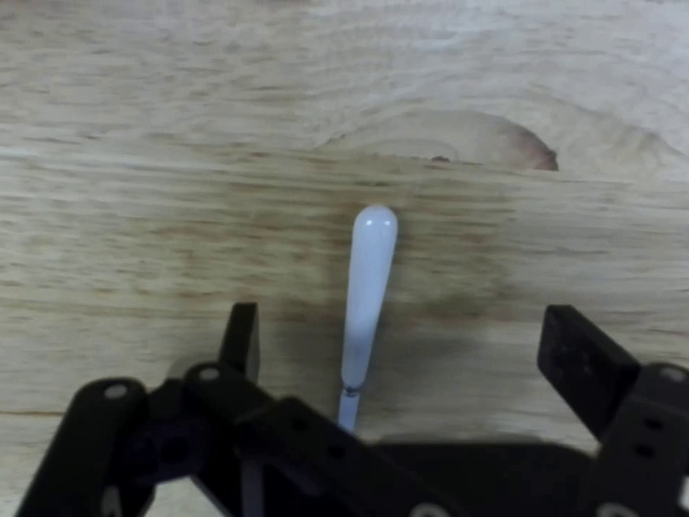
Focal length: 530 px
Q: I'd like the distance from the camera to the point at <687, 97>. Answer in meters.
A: The camera is 0.171 m from the point at <687, 97>.
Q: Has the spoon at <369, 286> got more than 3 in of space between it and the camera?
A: yep
